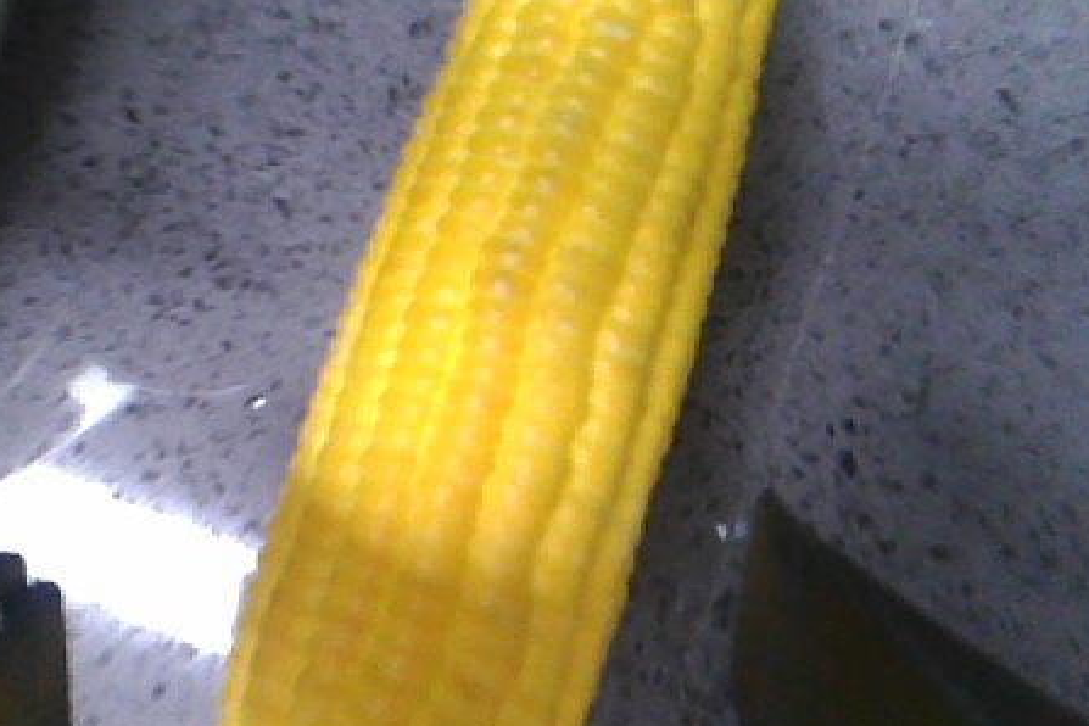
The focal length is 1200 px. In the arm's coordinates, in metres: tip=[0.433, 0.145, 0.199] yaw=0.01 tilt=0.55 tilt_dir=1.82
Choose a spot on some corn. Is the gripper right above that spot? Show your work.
Corn: pixel (434, 607)
Where the gripper would land: (439, 600)
Gap right in the picture ≈ -0.001 m
Gap up in the picture ≈ -0.001 m
Picture right, in the arm's axes = (cos(yaw), sin(yaw)) = (cos(0.01), sin(0.01)) = (1.000, 0.010)
Picture up, in the arm's axes = (-sin(yaw), cos(yaw)) = (-0.010, 1.000)
Move = gap right × picture right + gap up × picture up = -0.001 × (1.000, 0.010) + (-0.001) × (-0.010, 1.000) = (-0.001, -0.001) m
New position = tip + move = (0.433, 0.145) + (-0.001, -0.001) = (0.432, 0.144) m
Distance to move = √((-0.001)² + (-0.001)²) = 0.001 m
Lined up (within 0.02 m)? 0.001 < 0.02, so yes
